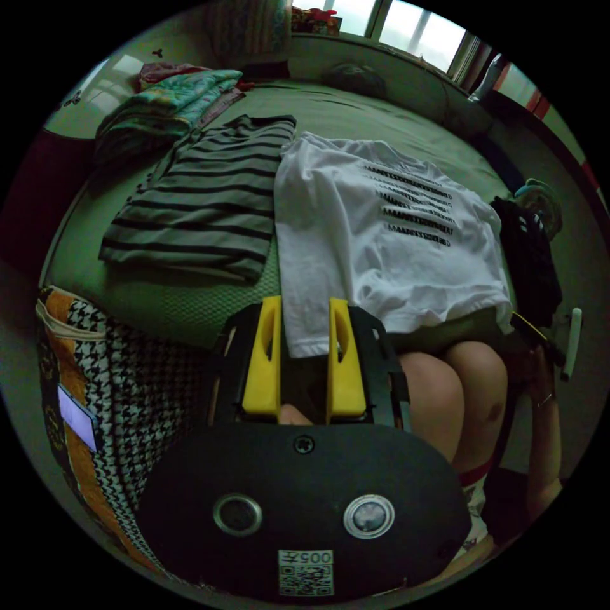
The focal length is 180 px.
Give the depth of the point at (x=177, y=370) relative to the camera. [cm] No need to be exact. 41 cm.
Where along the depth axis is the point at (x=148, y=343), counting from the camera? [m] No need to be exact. 0.31 m.
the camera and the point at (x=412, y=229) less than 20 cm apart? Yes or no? No.
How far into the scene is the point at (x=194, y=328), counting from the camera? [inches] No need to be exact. 10 in.
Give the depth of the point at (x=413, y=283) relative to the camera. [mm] 273 mm.
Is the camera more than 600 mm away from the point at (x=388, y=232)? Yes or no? No.
